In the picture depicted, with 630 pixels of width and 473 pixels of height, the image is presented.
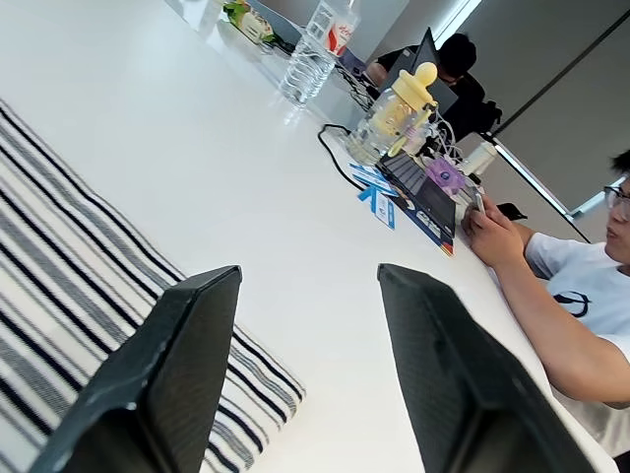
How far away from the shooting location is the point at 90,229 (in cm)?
18.6

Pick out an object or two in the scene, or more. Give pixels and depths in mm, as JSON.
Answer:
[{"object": "yellow bottle", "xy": [399, 103], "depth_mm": 539}]

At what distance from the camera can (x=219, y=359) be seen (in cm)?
8.4

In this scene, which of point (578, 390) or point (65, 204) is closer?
point (65, 204)

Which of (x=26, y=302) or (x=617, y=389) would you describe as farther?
(x=617, y=389)

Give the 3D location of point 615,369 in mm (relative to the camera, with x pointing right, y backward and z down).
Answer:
(479, -463, 180)

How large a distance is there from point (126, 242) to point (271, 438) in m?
0.151

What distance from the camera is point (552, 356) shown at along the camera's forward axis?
49.2 cm

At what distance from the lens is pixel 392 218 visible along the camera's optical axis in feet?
1.756

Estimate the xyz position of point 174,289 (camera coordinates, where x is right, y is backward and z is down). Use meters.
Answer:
(-0.034, -0.074, 0.009)

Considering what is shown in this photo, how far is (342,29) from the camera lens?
50.7cm

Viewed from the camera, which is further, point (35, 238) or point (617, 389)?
point (617, 389)

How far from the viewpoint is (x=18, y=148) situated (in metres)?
0.189

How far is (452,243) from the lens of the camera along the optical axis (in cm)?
64.1

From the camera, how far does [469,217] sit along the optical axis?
70.7 cm

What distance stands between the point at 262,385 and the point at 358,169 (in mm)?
500

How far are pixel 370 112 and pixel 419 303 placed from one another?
23.05 inches

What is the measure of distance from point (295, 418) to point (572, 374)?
0.514 meters
